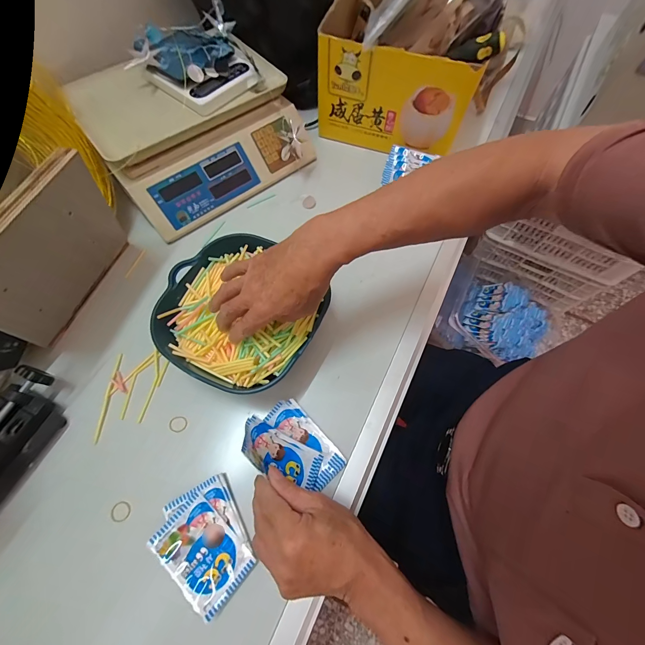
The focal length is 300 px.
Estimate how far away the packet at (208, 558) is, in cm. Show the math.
Endpoints: (177, 504), (237, 589)
Real size: about 11.5 cm
Size in the image = sqrt((237 - 177)^2 + (589 - 504)^2) = 104 px
Depth = focal length * real size / size in the image = 300 * 11.5 / 104 = 33.2 cm
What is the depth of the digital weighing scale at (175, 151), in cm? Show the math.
Endpoints: (110, 171), (282, 72)
Real size: about 36.2 cm
Size in the image = sqrt((282 - 110)^2 + (171 - 72)^2) = 198 px
Depth = focal length * real size / size in the image = 300 * 36.2 / 198 = 54.8 cm
